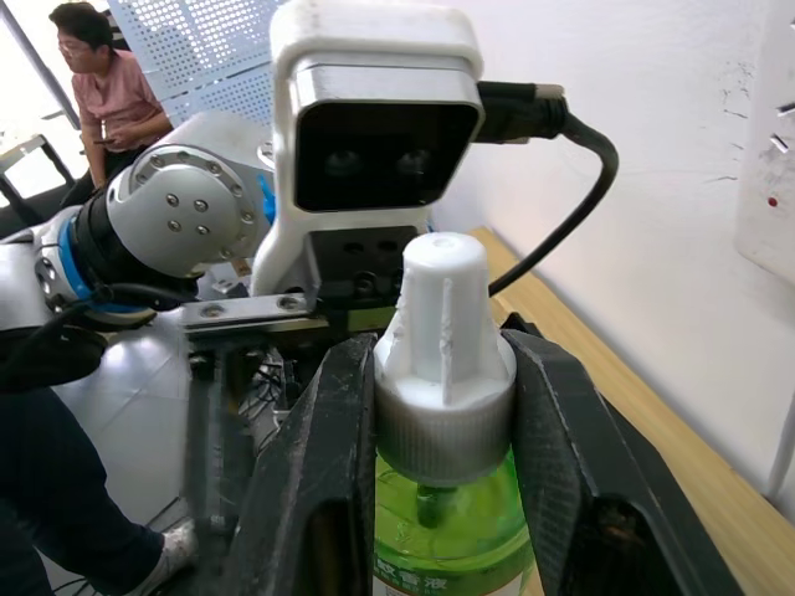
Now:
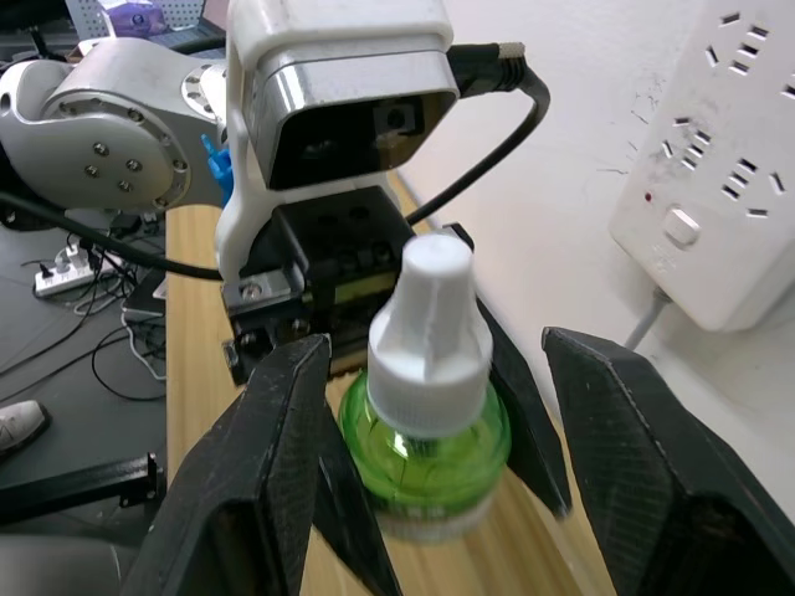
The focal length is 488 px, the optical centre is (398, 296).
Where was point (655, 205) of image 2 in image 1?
[785, 210]
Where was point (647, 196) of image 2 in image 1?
[771, 201]
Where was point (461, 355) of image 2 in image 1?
moved
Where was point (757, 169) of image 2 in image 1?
out of view
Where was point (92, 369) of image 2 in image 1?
hidden
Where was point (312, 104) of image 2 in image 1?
moved
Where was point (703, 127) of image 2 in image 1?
out of view
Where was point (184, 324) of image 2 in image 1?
hidden
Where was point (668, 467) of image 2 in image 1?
on the gripper
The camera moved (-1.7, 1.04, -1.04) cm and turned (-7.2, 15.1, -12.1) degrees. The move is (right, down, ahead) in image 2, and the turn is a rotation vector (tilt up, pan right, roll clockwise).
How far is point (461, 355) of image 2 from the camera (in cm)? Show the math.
Match in image 1: it moved, so can't triangulate
Estimated depth ≈ 9.9 cm
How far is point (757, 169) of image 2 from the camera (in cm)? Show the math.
Match in image 1: out of view, so can't triangulate
Estimated depth ≈ 17.8 cm
